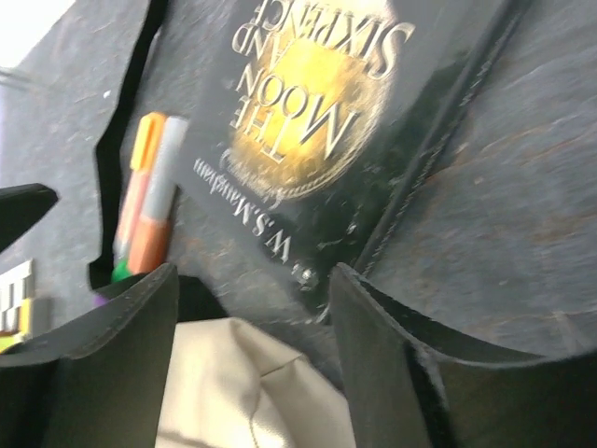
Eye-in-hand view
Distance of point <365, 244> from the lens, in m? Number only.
0.163
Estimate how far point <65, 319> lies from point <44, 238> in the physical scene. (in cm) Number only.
12.9
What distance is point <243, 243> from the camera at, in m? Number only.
0.207
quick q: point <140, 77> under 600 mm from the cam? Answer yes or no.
Yes
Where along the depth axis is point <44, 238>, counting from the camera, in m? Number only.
0.476
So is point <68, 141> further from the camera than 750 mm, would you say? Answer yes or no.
No
